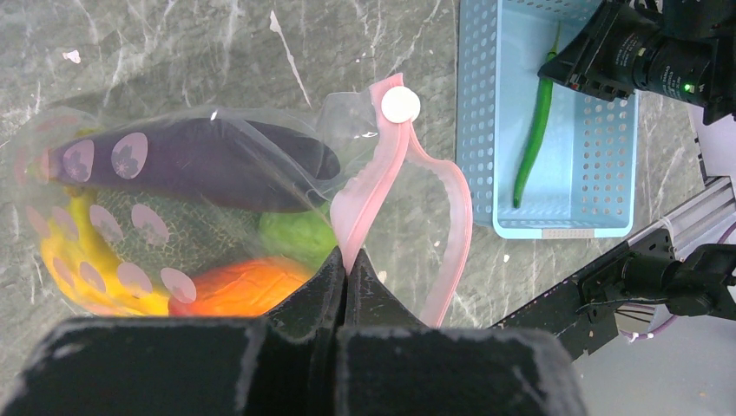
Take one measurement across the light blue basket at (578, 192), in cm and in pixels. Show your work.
Real size ≈ 21.9 cm
Edges: (457, 119), (636, 119)
Apparent size = 636 − 457 = 179 px
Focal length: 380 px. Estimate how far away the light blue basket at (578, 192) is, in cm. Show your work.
Distance = focal length × real size / apparent size = 380 × 21.9 / 179 = 46.5 cm
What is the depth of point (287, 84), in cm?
38.2
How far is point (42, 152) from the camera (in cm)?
30.0
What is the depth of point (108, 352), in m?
0.03
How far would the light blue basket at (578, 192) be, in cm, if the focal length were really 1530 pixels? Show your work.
Distance = focal length × real size / apparent size = 1530 × 21.9 / 179 = 187.2 cm
